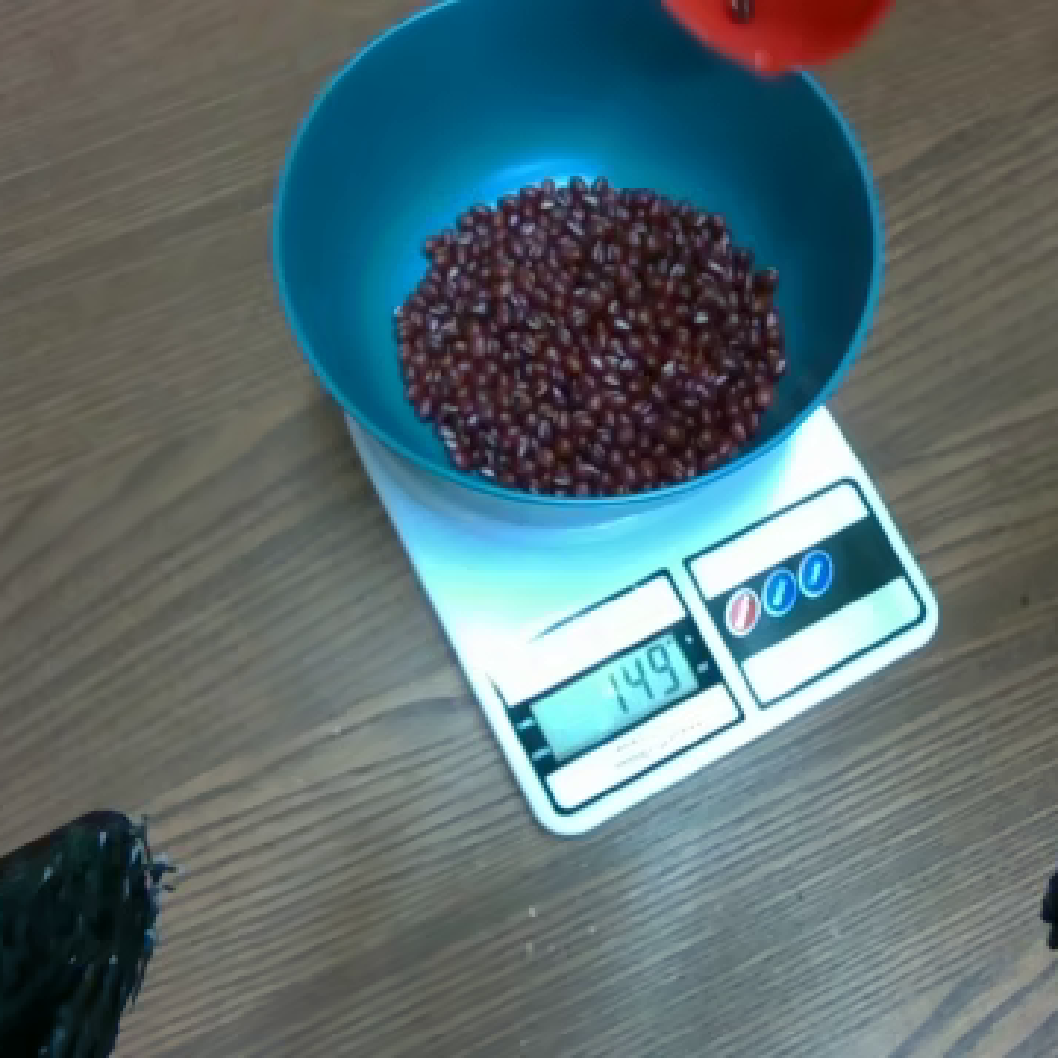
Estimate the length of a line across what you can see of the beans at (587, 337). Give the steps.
True size: about 12.7 cm
Opposite edges: (399, 352), (783, 323)
Apparent size = sqrt((783 - 399)^2 + (352 - 323)^2) = 385 px
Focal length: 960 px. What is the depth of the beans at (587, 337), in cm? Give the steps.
Distance from the camera = focal length * true size / apparent size = 960 * 12.7 / 385 = 31.7 cm
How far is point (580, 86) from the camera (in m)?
0.317
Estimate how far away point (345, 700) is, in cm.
32.6
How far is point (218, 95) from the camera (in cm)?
39.9
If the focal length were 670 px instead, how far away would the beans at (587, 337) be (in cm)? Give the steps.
Distance from the camera = focal length * true size / apparent size = 670 * 12.7 / 385 = 22.1 cm
